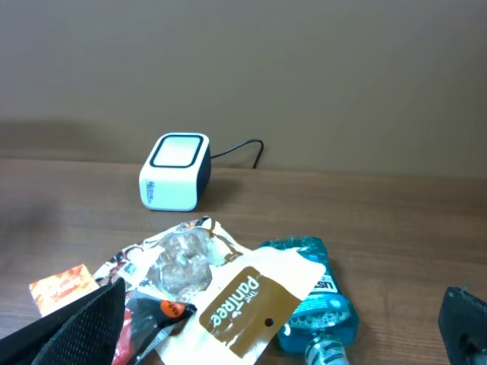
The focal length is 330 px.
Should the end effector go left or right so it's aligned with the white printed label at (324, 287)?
right
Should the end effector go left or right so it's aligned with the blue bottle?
right
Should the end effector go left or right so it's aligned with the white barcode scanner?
left
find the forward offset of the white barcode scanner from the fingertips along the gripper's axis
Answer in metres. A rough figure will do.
0.37 m
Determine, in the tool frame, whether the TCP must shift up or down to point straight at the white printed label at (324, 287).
down
